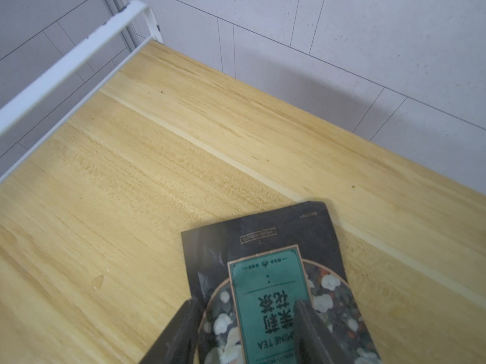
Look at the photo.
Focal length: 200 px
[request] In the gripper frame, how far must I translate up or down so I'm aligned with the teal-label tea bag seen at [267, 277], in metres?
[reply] up: 0.012 m
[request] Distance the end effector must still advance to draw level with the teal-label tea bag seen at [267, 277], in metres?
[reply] 0.007 m
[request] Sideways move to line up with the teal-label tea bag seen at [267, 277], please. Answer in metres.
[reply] right: 0.010 m
